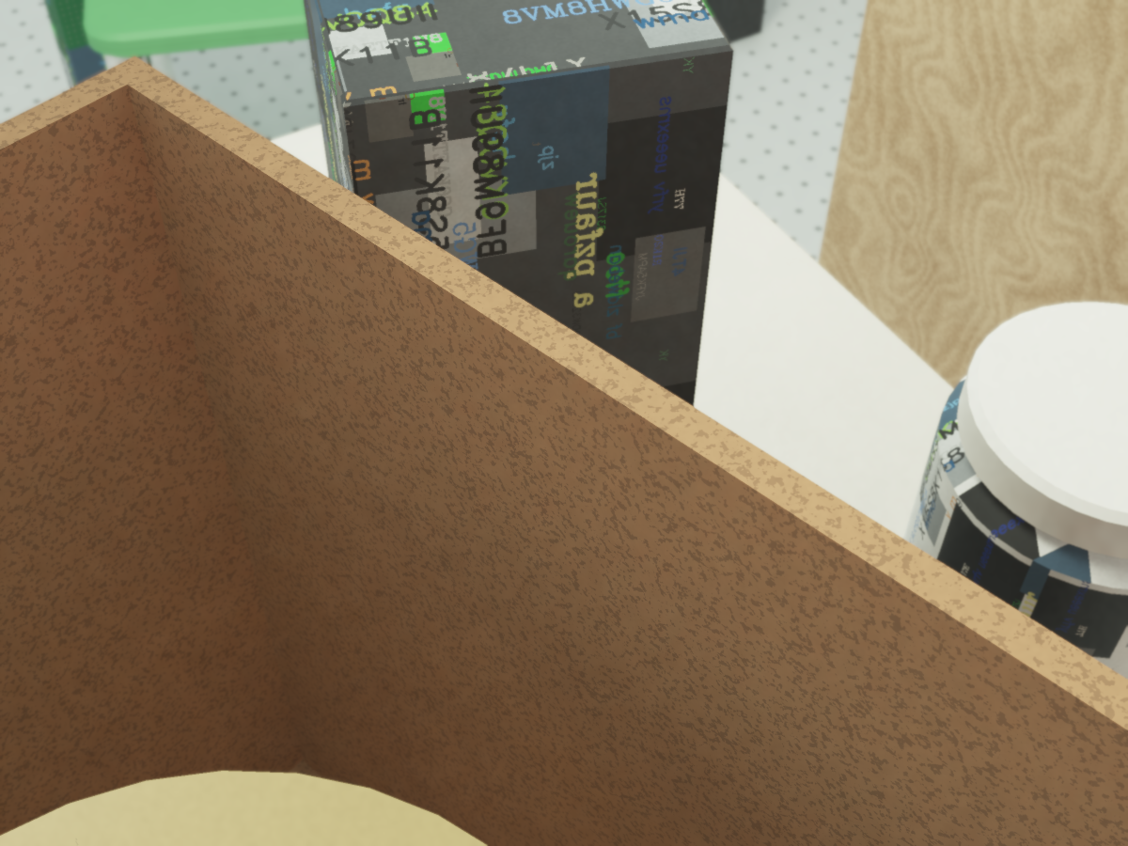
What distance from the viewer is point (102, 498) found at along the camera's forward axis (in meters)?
0.270

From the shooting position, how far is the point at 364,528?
0.261m

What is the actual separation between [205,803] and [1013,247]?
0.614 m

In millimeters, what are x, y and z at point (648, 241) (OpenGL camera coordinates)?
(17, 37, -283)

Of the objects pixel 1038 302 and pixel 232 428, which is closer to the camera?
pixel 232 428

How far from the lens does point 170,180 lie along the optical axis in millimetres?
233

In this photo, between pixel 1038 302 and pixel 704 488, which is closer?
pixel 704 488

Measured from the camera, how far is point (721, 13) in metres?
2.302

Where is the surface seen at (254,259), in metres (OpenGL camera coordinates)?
(-0.050, 0.026, -0.229)

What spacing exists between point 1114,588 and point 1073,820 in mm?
171

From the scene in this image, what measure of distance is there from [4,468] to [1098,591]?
23.5 cm

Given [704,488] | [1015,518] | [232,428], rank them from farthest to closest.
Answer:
[1015,518]
[232,428]
[704,488]

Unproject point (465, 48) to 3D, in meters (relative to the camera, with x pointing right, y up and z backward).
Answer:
(-0.018, 0.067, -0.253)

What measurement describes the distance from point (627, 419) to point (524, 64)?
0.314ft

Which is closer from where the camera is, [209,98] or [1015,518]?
[1015,518]

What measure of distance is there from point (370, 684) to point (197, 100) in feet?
0.459

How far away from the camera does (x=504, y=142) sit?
25.6 centimetres

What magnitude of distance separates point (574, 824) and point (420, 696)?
0.043 metres

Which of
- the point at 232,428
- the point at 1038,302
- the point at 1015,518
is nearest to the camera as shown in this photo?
the point at 232,428

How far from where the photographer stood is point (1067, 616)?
0.331 metres

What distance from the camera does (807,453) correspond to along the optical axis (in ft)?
1.527

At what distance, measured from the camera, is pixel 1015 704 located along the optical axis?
0.158 meters

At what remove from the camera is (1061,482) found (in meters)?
0.314
